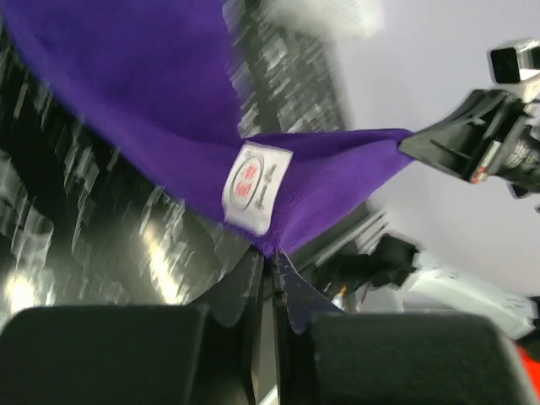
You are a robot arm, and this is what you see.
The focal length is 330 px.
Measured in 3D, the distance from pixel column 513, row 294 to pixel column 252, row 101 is 54.9 centimetres.
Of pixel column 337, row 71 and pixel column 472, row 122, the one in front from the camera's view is pixel column 472, row 122.
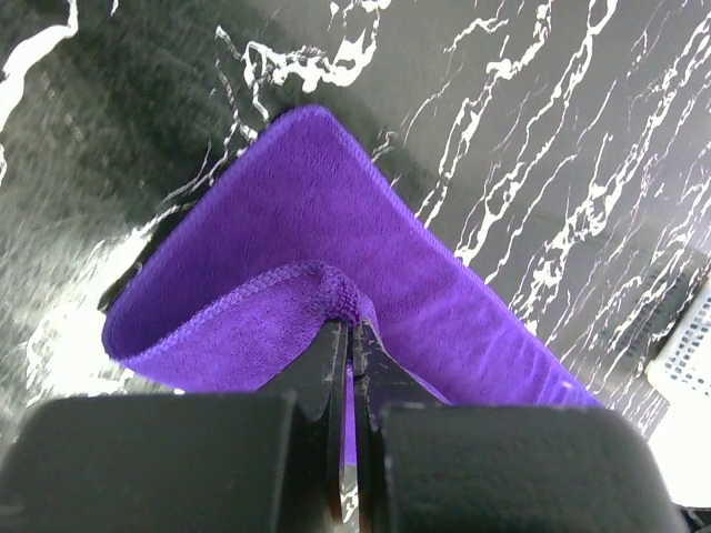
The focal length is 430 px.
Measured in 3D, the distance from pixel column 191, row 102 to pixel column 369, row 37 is 8.9 centimetres.
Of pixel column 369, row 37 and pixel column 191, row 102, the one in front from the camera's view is pixel column 191, row 102.
